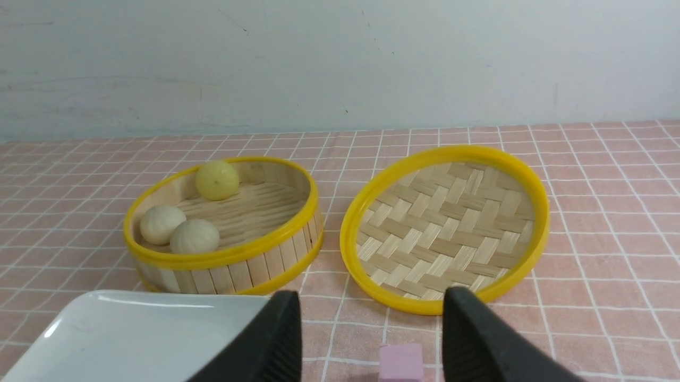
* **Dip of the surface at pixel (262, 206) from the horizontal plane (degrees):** 1 degree
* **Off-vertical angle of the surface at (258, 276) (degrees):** 1 degree
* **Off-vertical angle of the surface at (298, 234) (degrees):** 0 degrees
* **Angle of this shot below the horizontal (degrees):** 30 degrees
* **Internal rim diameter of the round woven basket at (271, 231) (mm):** 211 mm
